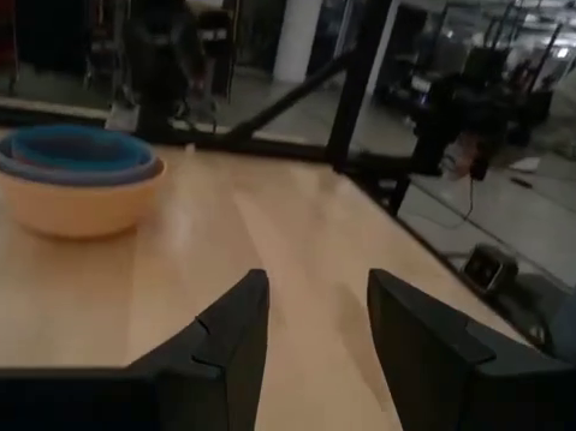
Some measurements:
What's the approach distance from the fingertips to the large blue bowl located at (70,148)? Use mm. 344 mm.
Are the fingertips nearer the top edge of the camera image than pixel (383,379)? Yes.
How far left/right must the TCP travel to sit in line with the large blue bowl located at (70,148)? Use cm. About 26.0 cm to the left, I think.
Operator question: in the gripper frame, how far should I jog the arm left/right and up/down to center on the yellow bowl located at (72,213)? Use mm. It's 209 mm to the left and 61 mm down in the gripper's frame.
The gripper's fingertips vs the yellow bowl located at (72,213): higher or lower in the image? In the image, the gripper's fingertips appear lower than the yellow bowl located at (72,213).
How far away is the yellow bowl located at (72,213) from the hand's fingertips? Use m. It's 0.322 m.
